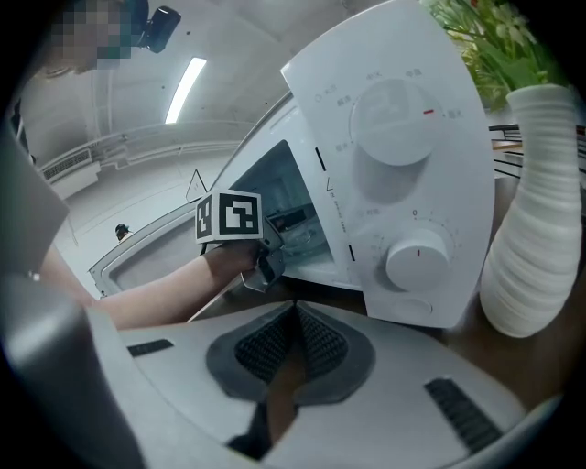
the point at (219,223) camera depth: 14.9 centimeters.
the point at (311,246) camera depth: 28.3 centimeters.
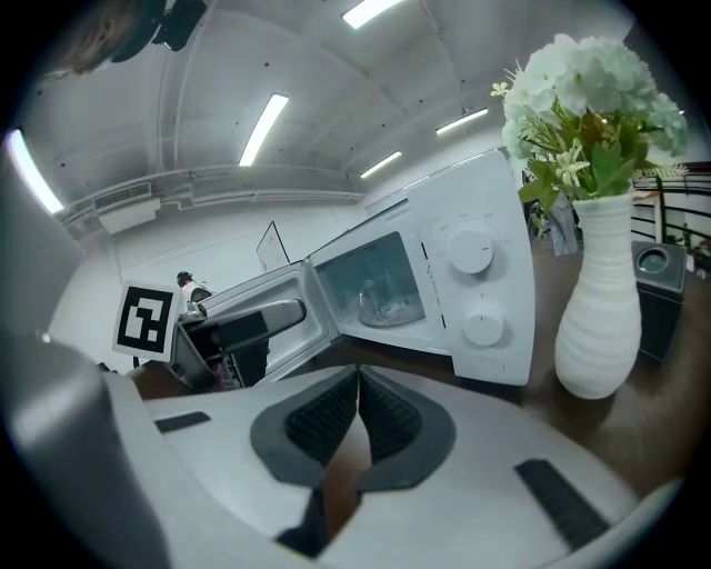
the point at (489,160) camera depth: 9.1 centimeters.
the point at (320,276) camera depth: 44.6 centimeters.
